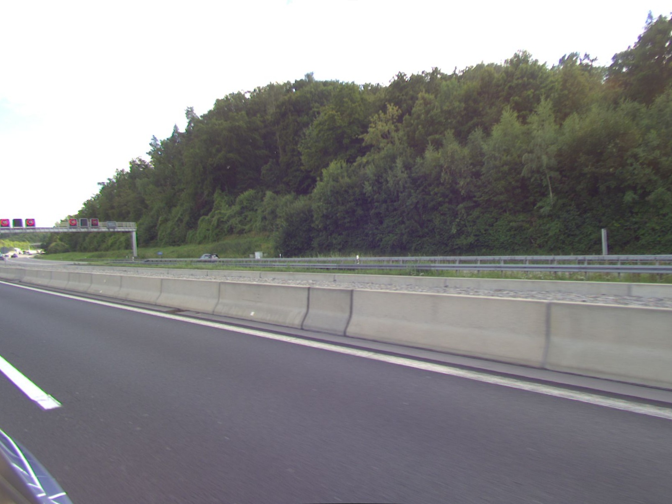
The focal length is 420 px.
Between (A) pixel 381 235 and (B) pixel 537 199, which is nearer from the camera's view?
(B) pixel 537 199

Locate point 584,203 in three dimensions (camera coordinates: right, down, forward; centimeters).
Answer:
(2150, -406, 3516)

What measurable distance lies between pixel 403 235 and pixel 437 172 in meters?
7.87

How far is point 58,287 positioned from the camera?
21.8 metres

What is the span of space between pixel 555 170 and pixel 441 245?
12.9 m

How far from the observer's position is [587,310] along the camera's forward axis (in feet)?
16.6

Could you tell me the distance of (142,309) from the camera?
12809mm

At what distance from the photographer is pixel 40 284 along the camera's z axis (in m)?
24.4

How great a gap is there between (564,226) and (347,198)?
24152 mm

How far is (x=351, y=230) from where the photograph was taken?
5243 cm

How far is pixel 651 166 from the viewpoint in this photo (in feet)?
101

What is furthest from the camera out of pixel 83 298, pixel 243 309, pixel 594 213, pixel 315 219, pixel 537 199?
pixel 315 219

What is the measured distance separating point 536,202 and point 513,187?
9.75ft

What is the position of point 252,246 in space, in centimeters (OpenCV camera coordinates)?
(-1388, -85, 7063)

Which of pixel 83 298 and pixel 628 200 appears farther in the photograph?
pixel 628 200

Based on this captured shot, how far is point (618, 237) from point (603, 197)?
3239 mm

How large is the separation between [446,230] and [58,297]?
3407 centimetres

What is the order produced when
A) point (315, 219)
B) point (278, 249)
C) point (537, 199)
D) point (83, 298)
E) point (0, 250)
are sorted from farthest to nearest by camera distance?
point (278, 249) → point (315, 219) → point (0, 250) → point (537, 199) → point (83, 298)

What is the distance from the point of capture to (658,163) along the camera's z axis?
32.5m

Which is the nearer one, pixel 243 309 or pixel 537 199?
pixel 243 309

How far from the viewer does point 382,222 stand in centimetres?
4959

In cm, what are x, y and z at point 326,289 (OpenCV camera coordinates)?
(-21, 86, 999)

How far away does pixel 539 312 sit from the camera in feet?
17.9
